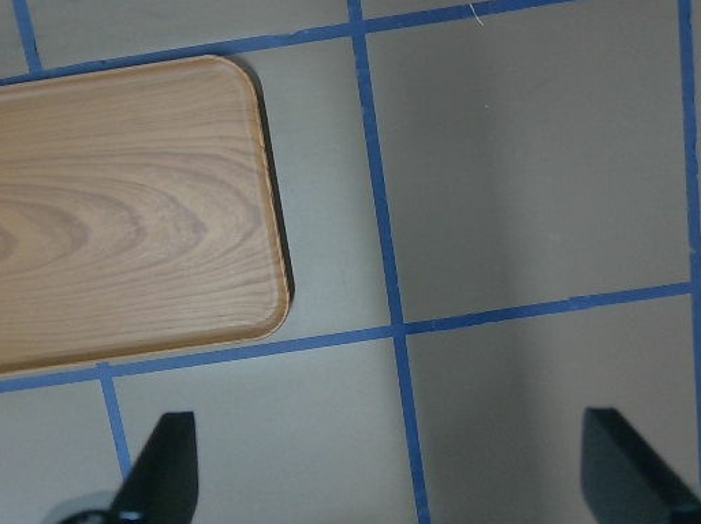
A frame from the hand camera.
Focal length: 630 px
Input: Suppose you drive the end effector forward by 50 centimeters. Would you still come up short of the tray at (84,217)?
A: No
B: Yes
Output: A
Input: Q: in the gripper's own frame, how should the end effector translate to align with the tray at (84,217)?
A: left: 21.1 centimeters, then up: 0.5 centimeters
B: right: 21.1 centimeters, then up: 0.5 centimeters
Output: A
